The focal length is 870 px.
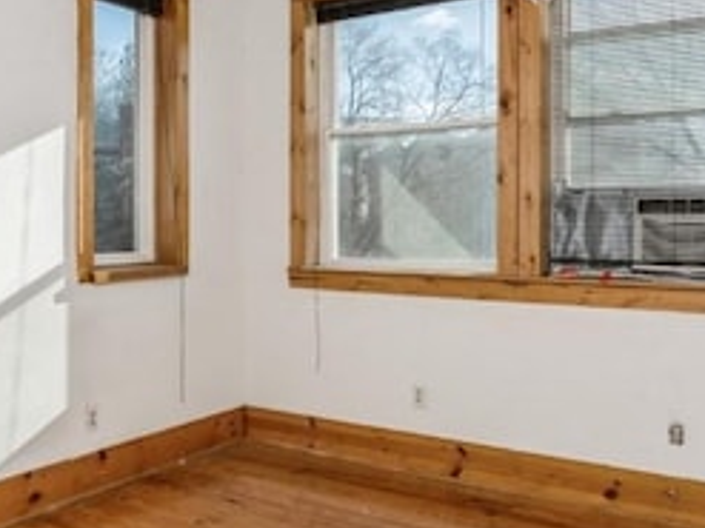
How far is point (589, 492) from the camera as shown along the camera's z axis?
3.67 meters

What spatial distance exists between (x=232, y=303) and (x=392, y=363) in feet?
3.00

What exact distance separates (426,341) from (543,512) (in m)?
0.88

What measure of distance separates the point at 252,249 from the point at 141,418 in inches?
42.3

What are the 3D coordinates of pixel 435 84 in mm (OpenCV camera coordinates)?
(375, -848, 4090)

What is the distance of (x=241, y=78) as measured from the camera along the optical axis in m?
4.49

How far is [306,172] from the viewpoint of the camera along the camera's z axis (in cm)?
438

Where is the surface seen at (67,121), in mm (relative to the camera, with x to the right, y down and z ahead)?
(-1192, -595, 3510)

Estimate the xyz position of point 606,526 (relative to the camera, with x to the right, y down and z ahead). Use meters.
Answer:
(0.95, 0.99, 3.47)

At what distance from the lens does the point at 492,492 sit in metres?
3.84

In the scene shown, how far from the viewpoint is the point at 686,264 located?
11.6ft

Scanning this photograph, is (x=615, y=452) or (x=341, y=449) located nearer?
(x=615, y=452)

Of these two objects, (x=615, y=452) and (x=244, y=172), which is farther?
(x=244, y=172)

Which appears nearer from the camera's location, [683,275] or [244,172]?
[683,275]

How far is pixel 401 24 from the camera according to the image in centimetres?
418

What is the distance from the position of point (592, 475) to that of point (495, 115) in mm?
1557

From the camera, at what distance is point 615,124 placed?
3.64 meters

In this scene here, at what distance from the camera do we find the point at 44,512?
3433 mm

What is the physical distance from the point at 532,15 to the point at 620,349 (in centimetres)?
142

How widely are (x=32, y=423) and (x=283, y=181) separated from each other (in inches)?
68.1

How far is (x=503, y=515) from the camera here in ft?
11.7
